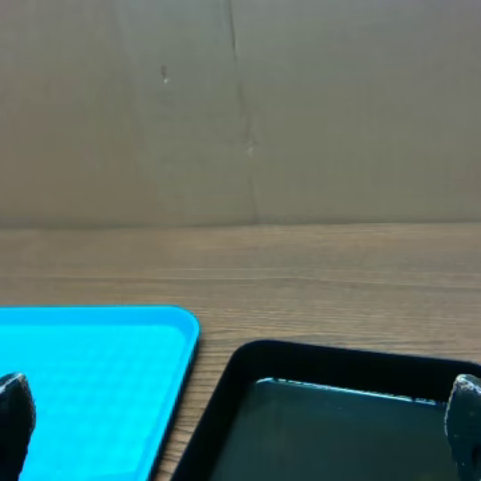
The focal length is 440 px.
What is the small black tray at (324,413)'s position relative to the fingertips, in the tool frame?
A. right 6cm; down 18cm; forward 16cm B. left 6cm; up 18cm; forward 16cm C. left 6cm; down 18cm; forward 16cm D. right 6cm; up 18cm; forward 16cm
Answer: A.
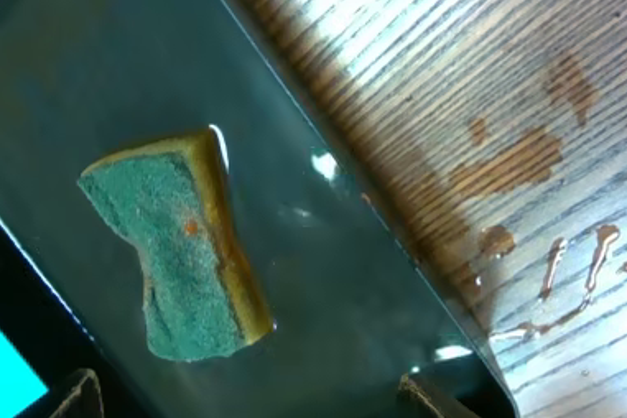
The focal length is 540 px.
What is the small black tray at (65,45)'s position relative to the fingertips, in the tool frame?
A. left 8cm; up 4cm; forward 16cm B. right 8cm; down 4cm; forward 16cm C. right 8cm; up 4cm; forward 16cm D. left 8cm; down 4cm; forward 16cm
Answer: A.
